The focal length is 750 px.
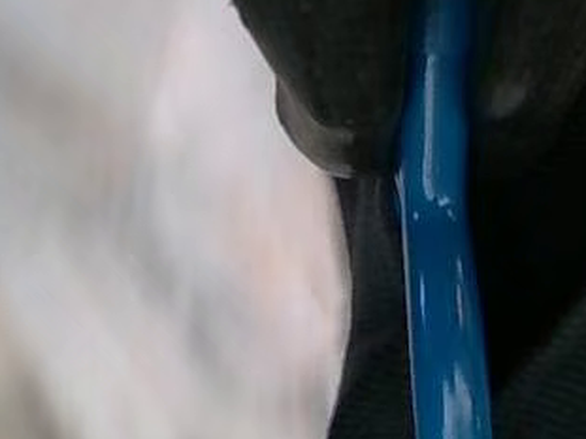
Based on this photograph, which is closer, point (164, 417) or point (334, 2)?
point (334, 2)

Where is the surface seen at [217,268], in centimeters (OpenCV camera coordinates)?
(-7.6, 5.1, 79.0)

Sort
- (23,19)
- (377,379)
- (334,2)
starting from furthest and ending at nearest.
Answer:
(23,19) → (377,379) → (334,2)

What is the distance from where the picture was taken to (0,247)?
2.694 feet

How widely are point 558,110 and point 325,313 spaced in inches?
28.60

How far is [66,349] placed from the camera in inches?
33.26

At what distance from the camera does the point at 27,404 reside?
872 millimetres

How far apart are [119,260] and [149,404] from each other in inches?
6.75

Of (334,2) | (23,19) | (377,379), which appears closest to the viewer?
(334,2)

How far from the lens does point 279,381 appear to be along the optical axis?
2.701ft

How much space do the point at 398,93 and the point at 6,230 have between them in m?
0.81

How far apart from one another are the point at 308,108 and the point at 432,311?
0.078 feet

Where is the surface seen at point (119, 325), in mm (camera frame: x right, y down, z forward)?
(-184, 113, 827)

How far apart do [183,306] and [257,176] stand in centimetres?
16.7

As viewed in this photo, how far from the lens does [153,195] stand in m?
0.78

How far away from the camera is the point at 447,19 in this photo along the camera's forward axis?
0.07 meters

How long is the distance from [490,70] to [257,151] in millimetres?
676

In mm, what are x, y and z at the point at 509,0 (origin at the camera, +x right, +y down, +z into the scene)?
(18, -19, 63)

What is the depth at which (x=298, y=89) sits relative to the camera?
0.235 ft

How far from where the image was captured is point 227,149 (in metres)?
0.74

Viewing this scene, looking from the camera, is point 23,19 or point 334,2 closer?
point 334,2

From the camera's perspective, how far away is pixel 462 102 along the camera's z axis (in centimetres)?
7.1
